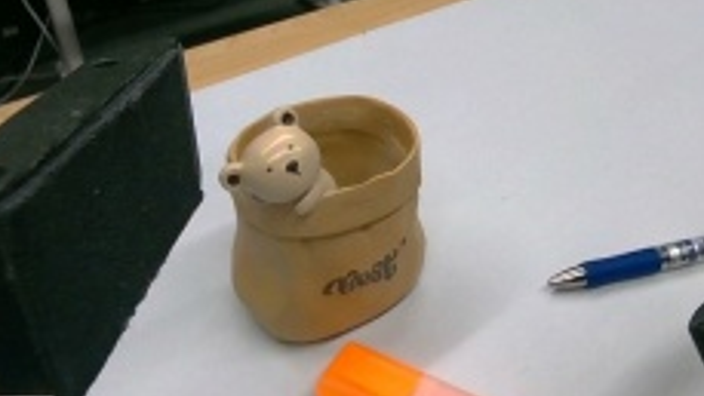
Operator: What is the real-world size of the bear pot at its longest? (in cm)
Robot: 10.3 centimeters
Operator: will need to grip the bear pot, how wide is it
(in cm)
Robot: 7.2 centimeters
